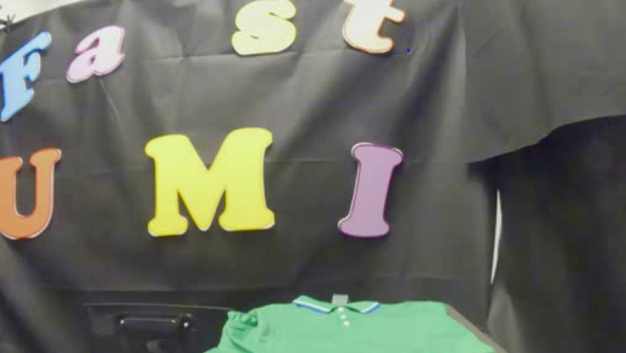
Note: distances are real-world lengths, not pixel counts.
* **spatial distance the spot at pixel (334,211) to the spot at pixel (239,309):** 41.6 centimeters
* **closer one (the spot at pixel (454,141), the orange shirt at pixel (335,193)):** not in the image
